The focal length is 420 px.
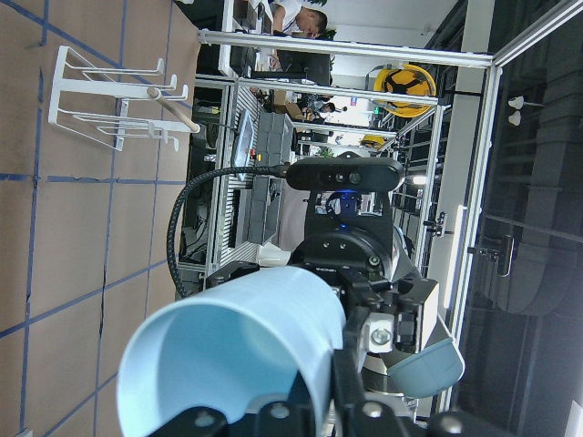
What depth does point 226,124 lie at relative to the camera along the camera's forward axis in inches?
73.30

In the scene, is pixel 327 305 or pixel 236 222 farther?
pixel 236 222

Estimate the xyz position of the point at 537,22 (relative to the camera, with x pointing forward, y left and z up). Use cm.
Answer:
(96.4, -55.8, 45.1)

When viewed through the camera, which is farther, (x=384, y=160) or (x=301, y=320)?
(x=384, y=160)

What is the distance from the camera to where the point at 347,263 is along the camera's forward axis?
29.0cm

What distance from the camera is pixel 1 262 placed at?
62.1cm

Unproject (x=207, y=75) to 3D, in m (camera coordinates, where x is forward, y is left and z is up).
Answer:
(1.840, 0.384, 0.625)

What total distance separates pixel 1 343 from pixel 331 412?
699mm

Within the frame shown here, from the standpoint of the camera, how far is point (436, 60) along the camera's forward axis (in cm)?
124.7

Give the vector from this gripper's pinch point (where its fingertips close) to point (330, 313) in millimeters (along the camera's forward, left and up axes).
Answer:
(17, -3, 18)

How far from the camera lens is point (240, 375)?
20.1cm

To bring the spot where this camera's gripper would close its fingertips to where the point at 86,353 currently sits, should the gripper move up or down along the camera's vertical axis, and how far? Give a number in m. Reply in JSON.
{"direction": "down", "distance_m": 0.228}

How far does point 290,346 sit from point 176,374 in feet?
0.24

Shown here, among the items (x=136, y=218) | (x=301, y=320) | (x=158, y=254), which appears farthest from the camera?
(x=158, y=254)

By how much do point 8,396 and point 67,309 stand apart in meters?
0.17

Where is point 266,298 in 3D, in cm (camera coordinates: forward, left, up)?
(14.6, 1.0, -2.8)

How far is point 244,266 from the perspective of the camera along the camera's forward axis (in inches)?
11.50

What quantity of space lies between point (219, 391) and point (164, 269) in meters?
1.15

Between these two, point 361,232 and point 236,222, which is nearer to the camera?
point 361,232

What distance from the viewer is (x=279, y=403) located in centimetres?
11.6

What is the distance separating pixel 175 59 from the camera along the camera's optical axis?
115.6 cm

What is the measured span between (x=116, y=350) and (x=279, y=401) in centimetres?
104.1

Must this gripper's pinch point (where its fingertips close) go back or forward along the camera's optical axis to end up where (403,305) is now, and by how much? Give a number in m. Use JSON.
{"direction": "forward", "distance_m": 0.059}

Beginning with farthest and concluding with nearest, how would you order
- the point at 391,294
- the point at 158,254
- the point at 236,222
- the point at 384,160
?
the point at 236,222
the point at 158,254
the point at 384,160
the point at 391,294

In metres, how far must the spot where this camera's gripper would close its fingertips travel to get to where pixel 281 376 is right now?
0.05

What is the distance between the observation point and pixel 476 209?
53.52 inches

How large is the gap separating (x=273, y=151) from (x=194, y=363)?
2.20 metres
